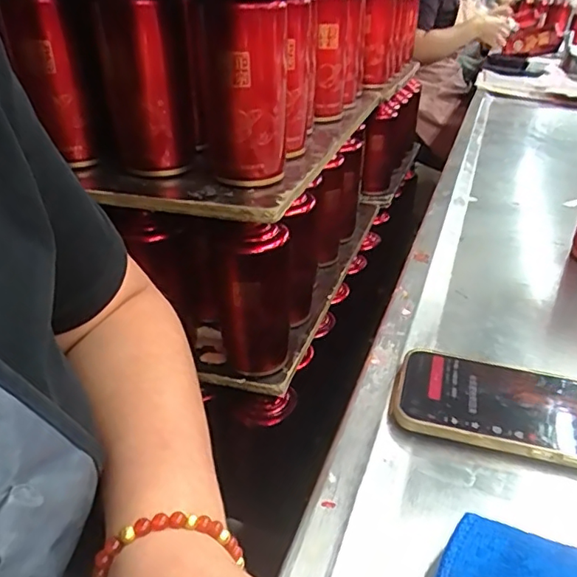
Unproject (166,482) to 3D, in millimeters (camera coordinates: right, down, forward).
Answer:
(-50, 79, 219)

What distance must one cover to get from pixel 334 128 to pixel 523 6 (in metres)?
1.284

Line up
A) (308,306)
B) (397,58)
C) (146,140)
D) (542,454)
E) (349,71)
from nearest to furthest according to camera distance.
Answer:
(542,454) → (146,140) → (308,306) → (349,71) → (397,58)

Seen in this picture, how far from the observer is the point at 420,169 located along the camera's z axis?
1656mm

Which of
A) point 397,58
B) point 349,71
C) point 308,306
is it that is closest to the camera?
point 308,306

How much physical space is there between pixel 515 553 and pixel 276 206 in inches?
13.91

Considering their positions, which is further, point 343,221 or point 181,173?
point 343,221

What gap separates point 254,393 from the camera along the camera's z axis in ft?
2.028

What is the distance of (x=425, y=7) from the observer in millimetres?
1166

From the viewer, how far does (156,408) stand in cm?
27.1

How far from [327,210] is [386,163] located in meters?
0.363

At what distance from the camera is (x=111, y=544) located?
19.4 cm

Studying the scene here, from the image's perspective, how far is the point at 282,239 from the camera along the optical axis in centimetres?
55.3

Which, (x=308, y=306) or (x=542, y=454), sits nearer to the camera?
(x=542, y=454)

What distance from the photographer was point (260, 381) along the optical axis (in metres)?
0.610

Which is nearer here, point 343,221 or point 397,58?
point 343,221

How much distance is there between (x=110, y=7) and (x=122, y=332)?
0.340m

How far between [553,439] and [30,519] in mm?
272

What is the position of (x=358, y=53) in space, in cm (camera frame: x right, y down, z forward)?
(11.3, -37.1, 86.3)

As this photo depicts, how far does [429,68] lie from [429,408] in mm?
1261

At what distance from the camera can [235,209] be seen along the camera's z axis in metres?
0.501

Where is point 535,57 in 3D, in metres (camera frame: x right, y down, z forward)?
(0.621, -0.580, 1.343)

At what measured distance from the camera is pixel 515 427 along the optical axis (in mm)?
311
